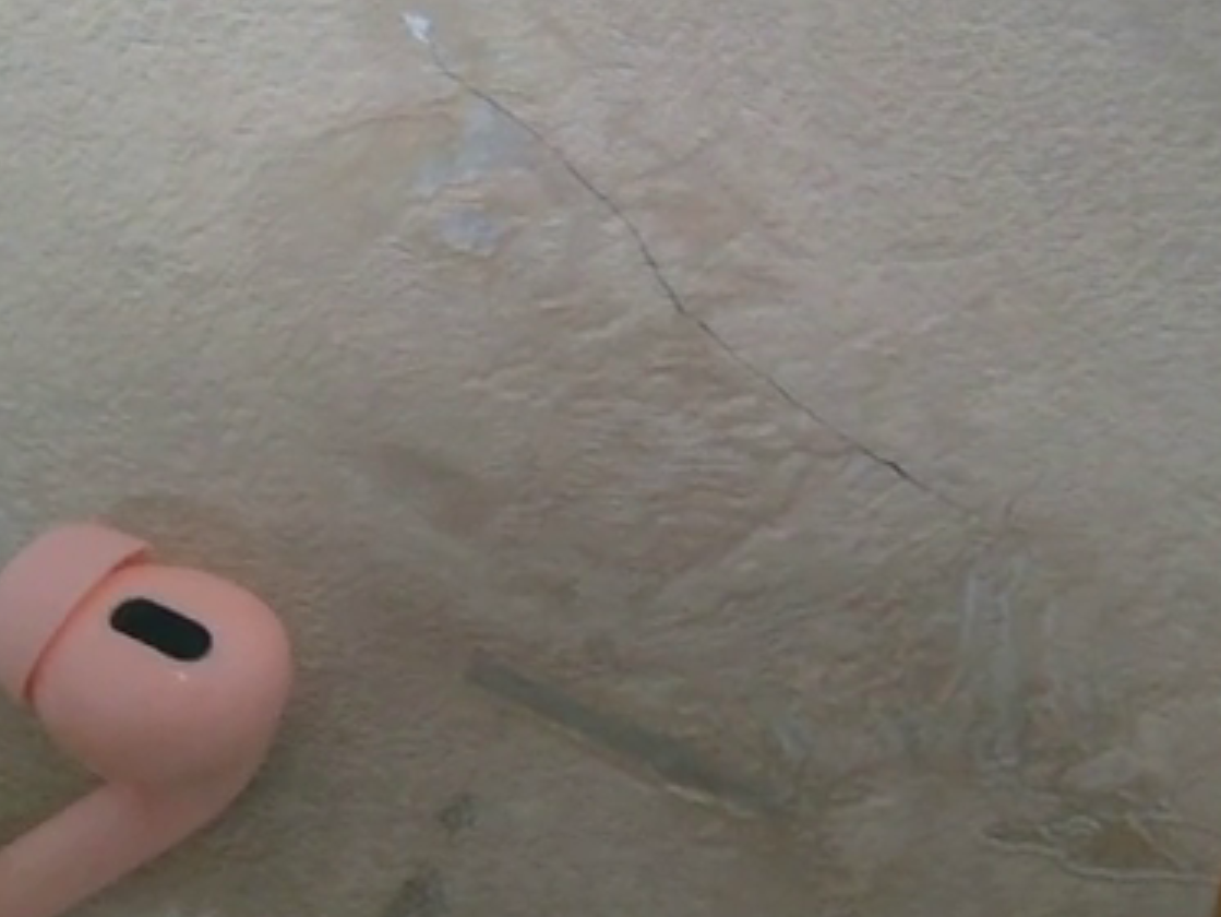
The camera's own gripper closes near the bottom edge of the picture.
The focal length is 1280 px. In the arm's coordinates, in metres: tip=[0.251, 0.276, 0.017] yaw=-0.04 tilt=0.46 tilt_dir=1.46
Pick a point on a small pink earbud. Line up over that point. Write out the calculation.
Small pink earbud: at (148, 669)
Where the gripper would land: (605, 874)
Error right in the picture: about -0.031 m
Error up in the picture: about 0.019 m
Picture right, in the arm's axes = (cos(yaw), sin(yaw)) = (cos(-0.04), sin(-0.04)) = (0.999, -0.040)
Picture up, in the arm's axes = (-sin(yaw), cos(yaw)) = (0.040, 0.999)
Move = error right * picture right + error up * picture up = -0.031 * (0.999, -0.040) + 0.019 * (0.040, 0.999) = (-0.030, 0.020) m
Target = tip + move = (0.251, 0.276) + (-0.030, 0.020) = (0.221, 0.296) m
Length of the move = sqrt((-0.030)^2 + 0.020^2) = 0.036 m
Lined up before moving (within 0.02 m)? 0.036 >= 0.02, so no
